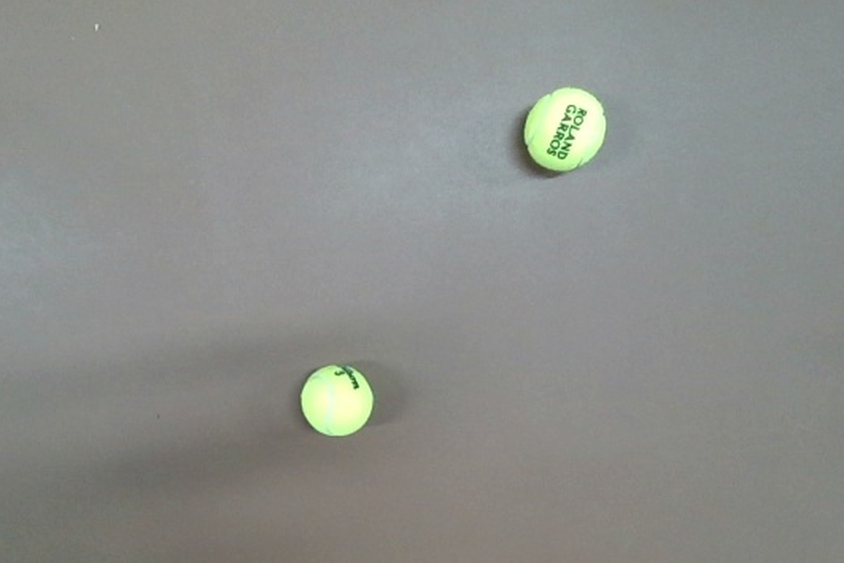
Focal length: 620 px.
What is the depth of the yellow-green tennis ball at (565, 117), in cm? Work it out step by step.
Physical size ≈ 6.7 cm
Endpoints: (565, 88), (565, 170)
Apparent size = 170 − 88 = 82 px
Depth = focal length × physical size ÷ apparent size = 620 × 6.7 ÷ 82 = 50.7 cm
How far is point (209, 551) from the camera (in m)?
0.664
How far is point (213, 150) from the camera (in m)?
0.579
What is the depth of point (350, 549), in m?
0.662
